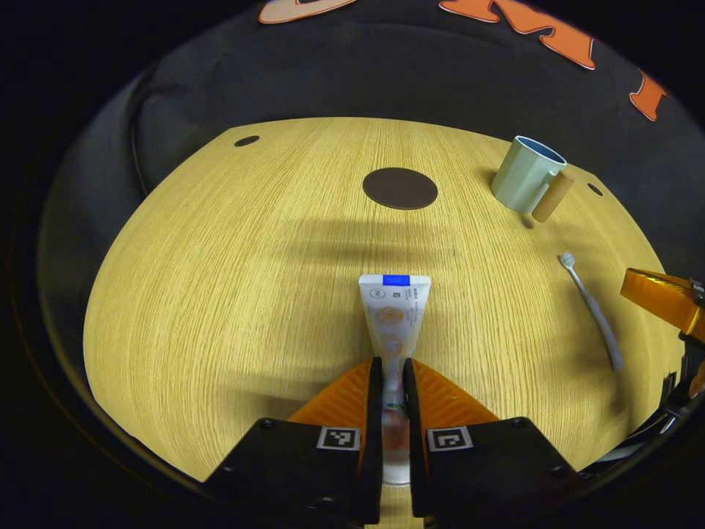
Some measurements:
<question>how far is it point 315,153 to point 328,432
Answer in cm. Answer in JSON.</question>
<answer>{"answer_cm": 41.1}</answer>
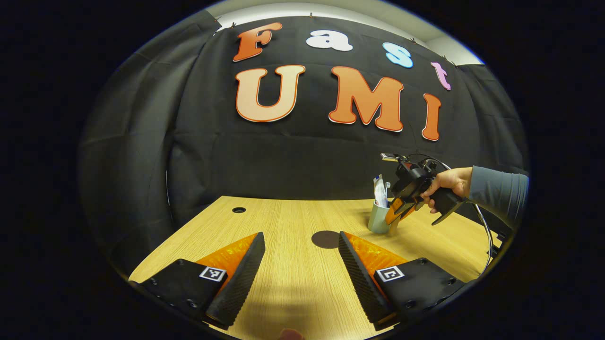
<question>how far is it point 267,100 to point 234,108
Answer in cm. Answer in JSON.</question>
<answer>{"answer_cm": 15.6}</answer>
